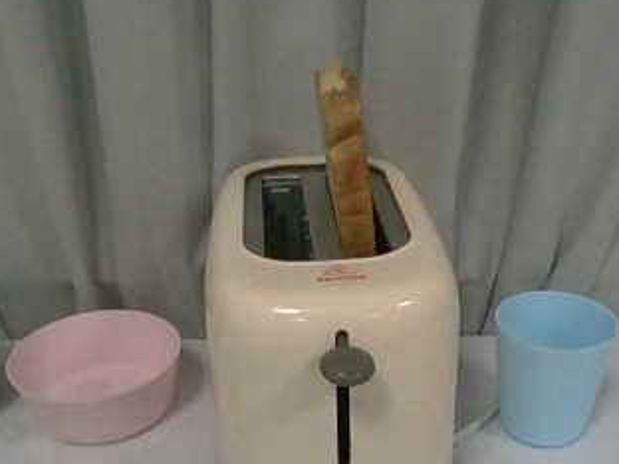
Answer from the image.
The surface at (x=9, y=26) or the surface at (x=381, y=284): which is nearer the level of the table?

the surface at (x=381, y=284)

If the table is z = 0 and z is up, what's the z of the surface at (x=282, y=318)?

5.9 inches

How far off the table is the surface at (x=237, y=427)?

3.5 inches

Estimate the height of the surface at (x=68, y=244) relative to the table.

3.9 inches

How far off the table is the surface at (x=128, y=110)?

7.7 inches

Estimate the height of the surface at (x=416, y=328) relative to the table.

5.6 inches

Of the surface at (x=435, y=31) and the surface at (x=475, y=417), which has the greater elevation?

the surface at (x=435, y=31)

